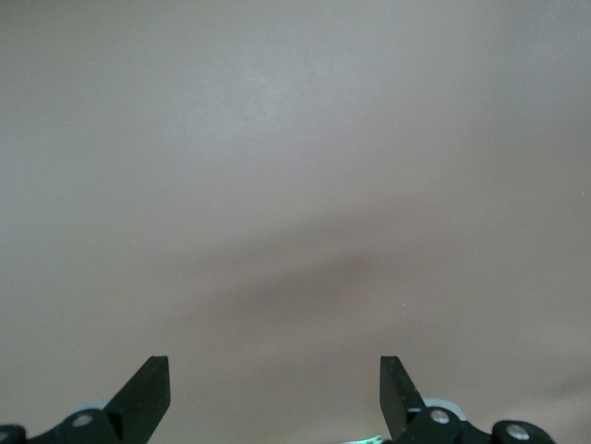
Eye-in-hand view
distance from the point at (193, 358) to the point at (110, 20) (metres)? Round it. 0.53 metres
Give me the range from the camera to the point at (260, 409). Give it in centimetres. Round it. 64 centimetres
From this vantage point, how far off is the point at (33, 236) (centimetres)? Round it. 55 centimetres
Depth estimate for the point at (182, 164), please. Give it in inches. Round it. 21 inches
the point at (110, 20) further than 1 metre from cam no
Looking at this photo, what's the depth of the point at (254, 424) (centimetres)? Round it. 64 centimetres
